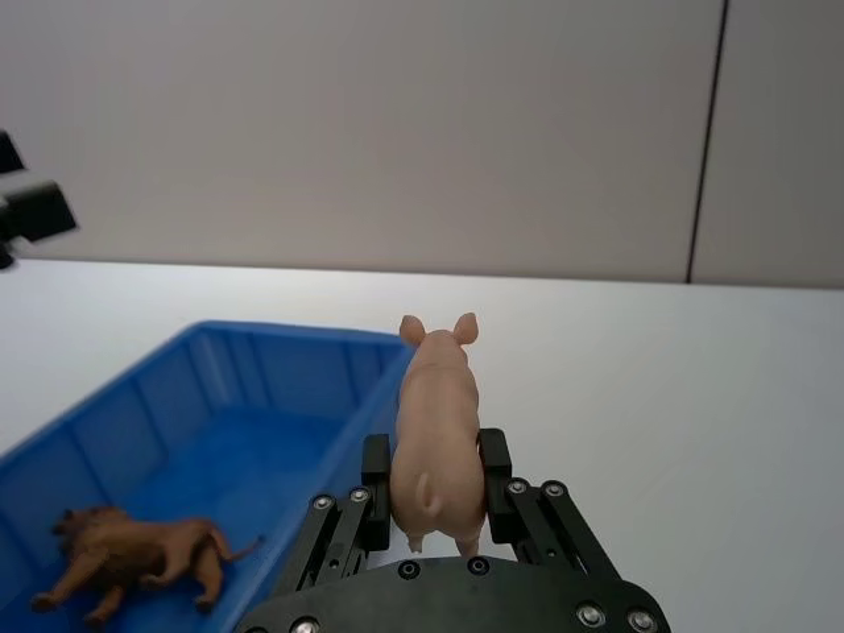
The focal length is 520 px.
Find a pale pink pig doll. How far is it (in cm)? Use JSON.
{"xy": [437, 429], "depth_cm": 16.2}
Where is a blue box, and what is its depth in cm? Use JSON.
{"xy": [317, 363], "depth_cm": 35.1}
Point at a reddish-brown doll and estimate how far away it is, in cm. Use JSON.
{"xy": [132, 554], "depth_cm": 25.1}
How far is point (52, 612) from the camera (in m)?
0.253
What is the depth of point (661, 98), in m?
0.441
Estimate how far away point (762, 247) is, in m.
0.473
